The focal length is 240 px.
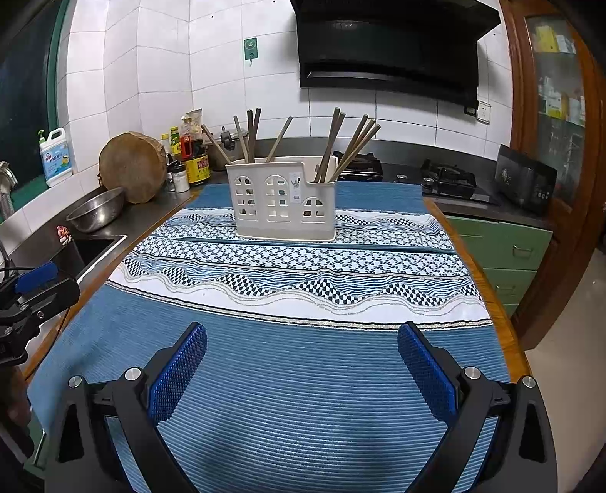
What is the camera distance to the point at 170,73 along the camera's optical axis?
2.662 ft

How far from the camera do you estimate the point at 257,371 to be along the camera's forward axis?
224mm

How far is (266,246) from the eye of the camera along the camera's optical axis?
0.432 meters

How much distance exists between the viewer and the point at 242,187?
40.2cm

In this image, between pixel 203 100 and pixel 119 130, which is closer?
pixel 119 130

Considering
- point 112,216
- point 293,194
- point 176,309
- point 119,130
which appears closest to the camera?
point 176,309

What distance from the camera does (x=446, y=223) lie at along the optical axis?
49.9 cm

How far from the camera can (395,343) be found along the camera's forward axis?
0.801 feet

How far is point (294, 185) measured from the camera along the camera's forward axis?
380mm

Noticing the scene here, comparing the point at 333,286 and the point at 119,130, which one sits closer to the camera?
the point at 333,286

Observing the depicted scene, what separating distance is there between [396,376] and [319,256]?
23.2 centimetres

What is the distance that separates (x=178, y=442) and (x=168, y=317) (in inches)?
7.26

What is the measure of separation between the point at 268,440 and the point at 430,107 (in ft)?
4.416

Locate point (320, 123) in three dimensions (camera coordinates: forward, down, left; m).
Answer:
(1.079, -0.620, -0.087)

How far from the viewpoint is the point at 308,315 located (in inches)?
11.42

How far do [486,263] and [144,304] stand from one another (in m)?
1.078

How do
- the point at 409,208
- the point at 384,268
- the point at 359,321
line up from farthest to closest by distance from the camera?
1. the point at 409,208
2. the point at 384,268
3. the point at 359,321

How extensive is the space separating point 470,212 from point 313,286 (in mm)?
680

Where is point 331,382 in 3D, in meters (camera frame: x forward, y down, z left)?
(0.210, 0.137, -0.029)

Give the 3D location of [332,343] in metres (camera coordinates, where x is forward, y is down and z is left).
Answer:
(0.252, 0.109, -0.034)

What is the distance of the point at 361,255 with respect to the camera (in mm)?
390

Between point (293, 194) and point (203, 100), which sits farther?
point (203, 100)

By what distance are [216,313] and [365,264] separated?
0.783 feet
